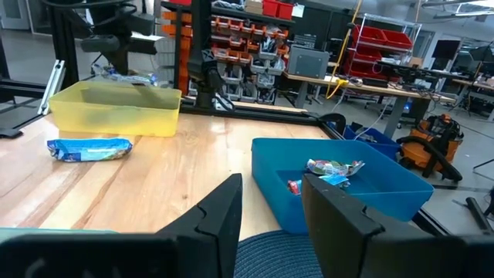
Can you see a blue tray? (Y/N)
Y
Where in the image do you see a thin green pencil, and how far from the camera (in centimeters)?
This photo doesn't show any thin green pencil.
